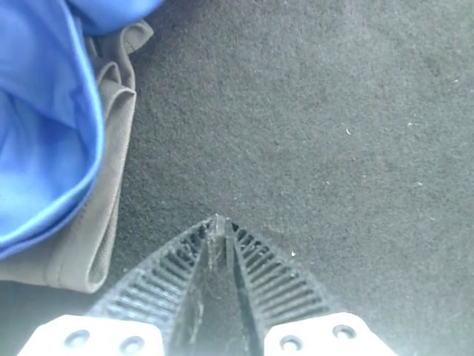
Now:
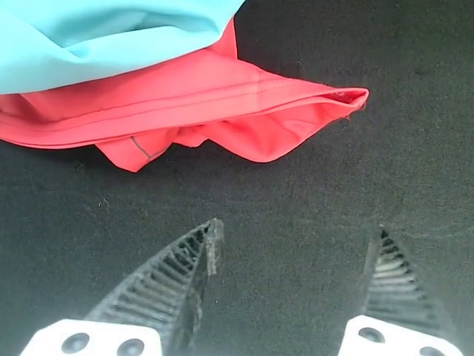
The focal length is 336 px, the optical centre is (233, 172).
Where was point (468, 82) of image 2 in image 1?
out of view
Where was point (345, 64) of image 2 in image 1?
out of view
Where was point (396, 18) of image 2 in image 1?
out of view
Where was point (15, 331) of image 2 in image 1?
out of view
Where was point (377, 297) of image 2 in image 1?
on the gripper
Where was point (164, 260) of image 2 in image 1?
on the gripper
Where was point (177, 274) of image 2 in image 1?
on the gripper
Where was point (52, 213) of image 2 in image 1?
out of view
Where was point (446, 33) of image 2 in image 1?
out of view
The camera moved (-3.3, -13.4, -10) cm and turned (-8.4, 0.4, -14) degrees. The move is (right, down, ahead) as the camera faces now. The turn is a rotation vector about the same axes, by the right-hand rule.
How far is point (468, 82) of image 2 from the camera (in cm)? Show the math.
Same point in image 1: out of view, so can't triangulate
Depth by eye ≈ 24.0 cm
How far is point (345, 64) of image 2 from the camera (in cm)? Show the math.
Same point in image 1: out of view, so can't triangulate
Depth by eye ≈ 24.3 cm
